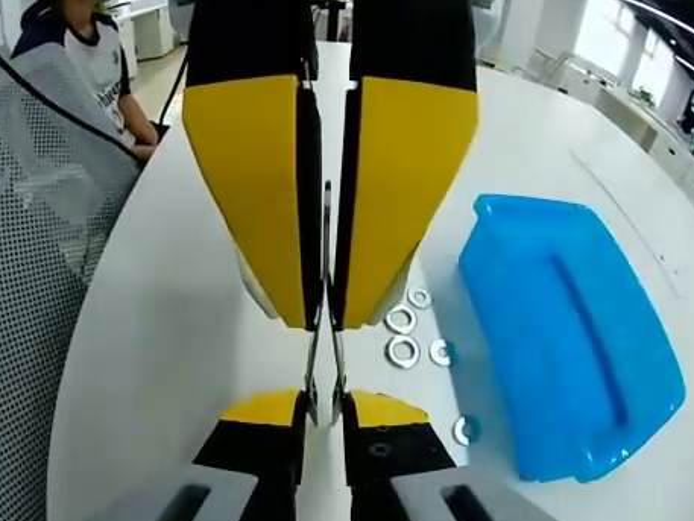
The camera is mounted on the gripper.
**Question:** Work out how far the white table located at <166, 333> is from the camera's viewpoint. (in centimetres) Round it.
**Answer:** The white table located at <166, 333> sits 15cm from the camera.

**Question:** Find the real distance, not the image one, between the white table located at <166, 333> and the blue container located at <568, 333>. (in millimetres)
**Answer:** A straight line from the white table located at <166, 333> to the blue container located at <568, 333> would be 255mm long.

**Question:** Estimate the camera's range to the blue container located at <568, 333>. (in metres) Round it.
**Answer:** The blue container located at <568, 333> appears at a camera distance of 0.18m.

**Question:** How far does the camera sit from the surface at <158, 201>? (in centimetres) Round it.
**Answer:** The estimated depth of the surface at <158, 201> from the camera is 22cm.

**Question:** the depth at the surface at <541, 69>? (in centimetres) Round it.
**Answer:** The camera sees the surface at <541, 69> at a depth of 269cm.

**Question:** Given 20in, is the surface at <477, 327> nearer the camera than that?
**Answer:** Yes.

